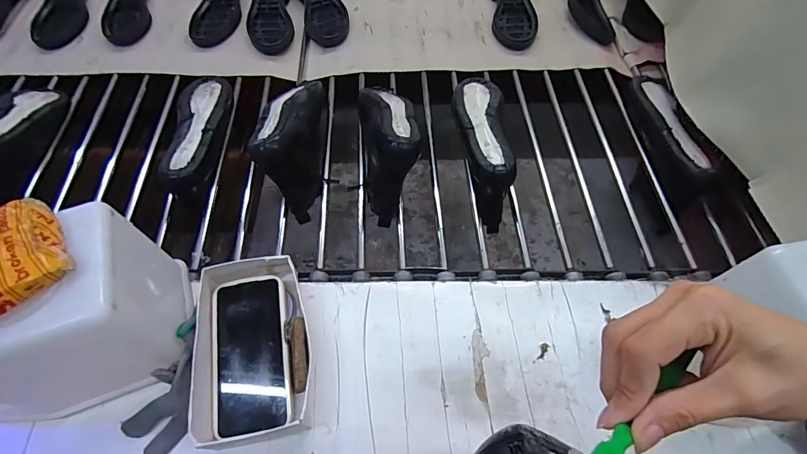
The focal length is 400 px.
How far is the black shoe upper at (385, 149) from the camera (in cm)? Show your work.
Endpoints: (374, 86), (388, 228)
True span ≈ 22.0 cm
Apparent span = √((388 − 374)² + (228 − 86)²) = 143 px
Depth = focal length × true span / apparent span = 400 × 22.0 / 143 = 61.5 cm
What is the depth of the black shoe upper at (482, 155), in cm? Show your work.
Endpoints: (465, 79), (498, 231)
True span ≈ 25.5 cm
Apparent span = √((498 − 465)² + (231 − 79)²) = 156 px
Depth = focal length × true span / apparent span = 400 × 25.5 / 156 = 65.4 cm
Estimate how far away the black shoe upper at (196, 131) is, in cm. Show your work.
Endpoints: (212, 77), (180, 198)
True span ≈ 20.5 cm
Apparent span = √((212 − 180)² + (198 − 77)²) = 125 px
Depth = focal length × true span / apparent span = 400 × 20.5 / 125 = 65.6 cm
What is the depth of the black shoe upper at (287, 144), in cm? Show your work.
Endpoints: (306, 81), (300, 224)
True span ≈ 22.4 cm
Apparent span = √((306 − 300)² + (224 − 81)²) = 143 px
Depth = focal length × true span / apparent span = 400 × 22.4 / 143 = 62.7 cm
